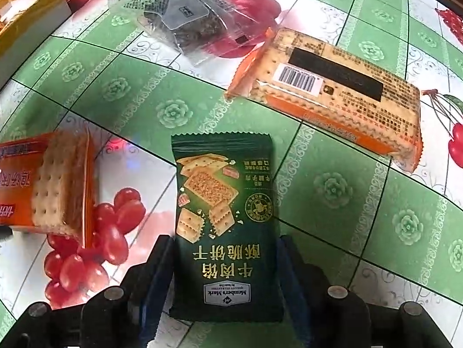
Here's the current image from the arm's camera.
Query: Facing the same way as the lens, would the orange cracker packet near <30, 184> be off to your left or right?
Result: left
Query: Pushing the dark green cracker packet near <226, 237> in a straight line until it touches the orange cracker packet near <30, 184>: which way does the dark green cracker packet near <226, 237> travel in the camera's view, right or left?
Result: left
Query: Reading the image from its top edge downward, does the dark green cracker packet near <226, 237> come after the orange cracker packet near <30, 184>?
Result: yes
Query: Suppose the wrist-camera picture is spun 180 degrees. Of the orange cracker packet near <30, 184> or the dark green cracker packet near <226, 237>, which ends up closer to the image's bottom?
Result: the orange cracker packet
